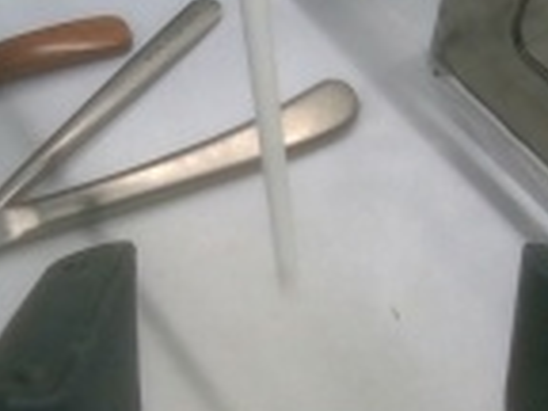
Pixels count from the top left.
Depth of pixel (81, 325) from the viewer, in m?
About 0.081 m.
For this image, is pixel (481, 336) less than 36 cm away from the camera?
Yes.
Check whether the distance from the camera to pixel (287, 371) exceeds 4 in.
Yes.
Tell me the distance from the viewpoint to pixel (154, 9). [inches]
About 11.8 in.
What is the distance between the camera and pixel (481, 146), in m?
About 0.266 m.
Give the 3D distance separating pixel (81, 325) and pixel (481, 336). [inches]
About 6.6 in.
